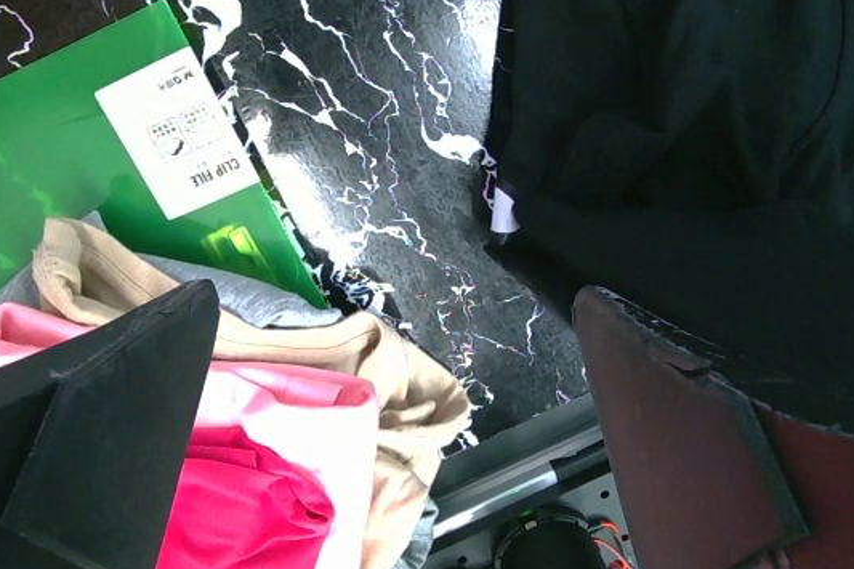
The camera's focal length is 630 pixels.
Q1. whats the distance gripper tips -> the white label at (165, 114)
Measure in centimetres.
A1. ~20.0 centimetres.

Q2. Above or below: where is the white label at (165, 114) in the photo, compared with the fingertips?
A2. Above.

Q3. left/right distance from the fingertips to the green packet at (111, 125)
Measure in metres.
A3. 0.141 metres left.

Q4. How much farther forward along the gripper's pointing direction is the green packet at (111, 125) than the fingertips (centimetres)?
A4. ~14.7 centimetres.

